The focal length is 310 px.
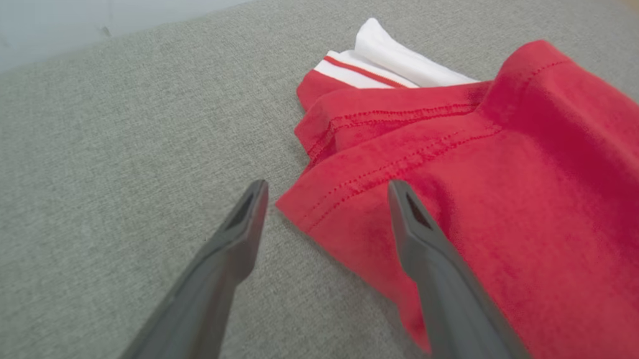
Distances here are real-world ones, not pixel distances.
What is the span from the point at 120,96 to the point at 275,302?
0.136m

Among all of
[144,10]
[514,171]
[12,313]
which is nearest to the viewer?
[12,313]

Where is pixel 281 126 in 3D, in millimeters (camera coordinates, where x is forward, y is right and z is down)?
(156, -20, -27)

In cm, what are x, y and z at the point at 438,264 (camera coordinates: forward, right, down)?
(7.4, 2.8, 2.0)

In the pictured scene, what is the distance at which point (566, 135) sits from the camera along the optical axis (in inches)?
5.16

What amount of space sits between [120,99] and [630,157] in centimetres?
23.8

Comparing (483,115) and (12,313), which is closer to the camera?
(12,313)

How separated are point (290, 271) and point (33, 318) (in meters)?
0.091

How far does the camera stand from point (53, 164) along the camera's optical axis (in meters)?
0.136

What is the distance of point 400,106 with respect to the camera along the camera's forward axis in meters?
0.154

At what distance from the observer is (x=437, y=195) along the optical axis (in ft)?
0.443

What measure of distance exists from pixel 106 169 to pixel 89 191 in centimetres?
1.2

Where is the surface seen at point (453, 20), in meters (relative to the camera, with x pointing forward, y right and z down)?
(0.220, 0.101, -0.120)

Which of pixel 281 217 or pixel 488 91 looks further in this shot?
pixel 488 91

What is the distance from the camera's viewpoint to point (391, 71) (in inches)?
6.91

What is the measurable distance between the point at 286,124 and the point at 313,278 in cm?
7.8

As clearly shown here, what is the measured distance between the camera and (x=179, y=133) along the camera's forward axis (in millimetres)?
149

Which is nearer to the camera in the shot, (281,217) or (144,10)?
(281,217)

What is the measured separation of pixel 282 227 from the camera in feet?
0.422

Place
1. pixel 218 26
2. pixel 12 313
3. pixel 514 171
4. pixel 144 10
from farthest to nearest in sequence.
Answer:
1. pixel 144 10
2. pixel 218 26
3. pixel 514 171
4. pixel 12 313

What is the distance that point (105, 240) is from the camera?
0.398ft

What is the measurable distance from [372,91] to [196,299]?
125 millimetres

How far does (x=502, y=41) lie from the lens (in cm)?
21.2
